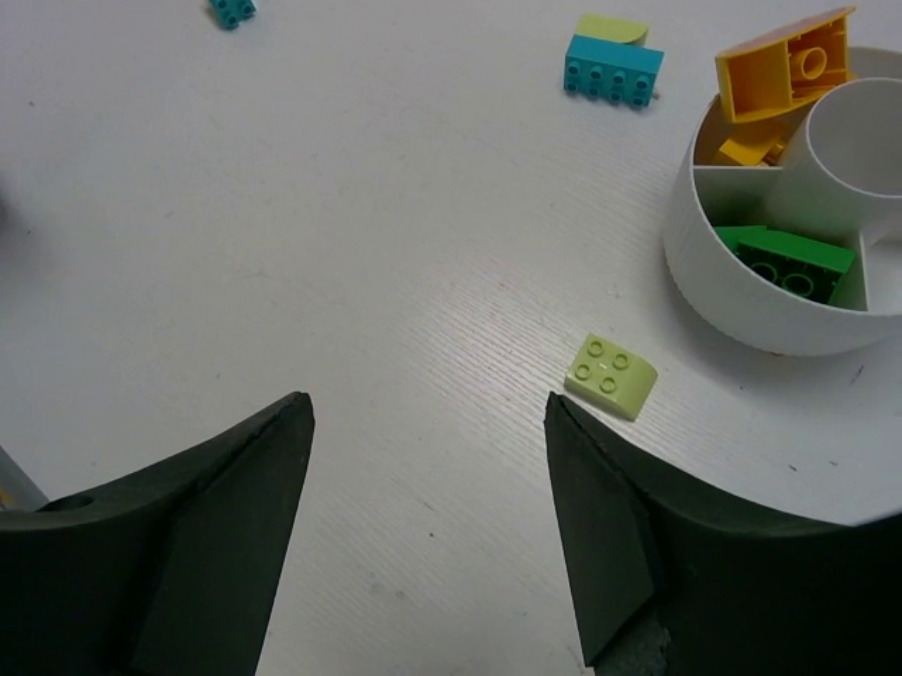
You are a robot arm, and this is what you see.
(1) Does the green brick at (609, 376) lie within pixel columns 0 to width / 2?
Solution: No
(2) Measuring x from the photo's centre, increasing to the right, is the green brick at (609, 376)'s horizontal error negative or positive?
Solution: Positive
